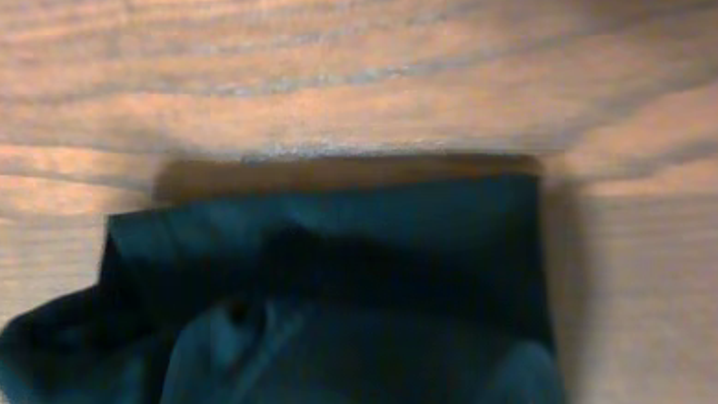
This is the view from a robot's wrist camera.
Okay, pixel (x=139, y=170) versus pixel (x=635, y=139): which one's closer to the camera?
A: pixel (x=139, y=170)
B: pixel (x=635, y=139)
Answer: B
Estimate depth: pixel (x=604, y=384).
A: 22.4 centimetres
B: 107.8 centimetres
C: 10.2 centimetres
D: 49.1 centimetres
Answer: A
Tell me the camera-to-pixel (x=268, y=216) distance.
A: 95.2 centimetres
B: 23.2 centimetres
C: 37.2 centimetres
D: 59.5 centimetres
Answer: B
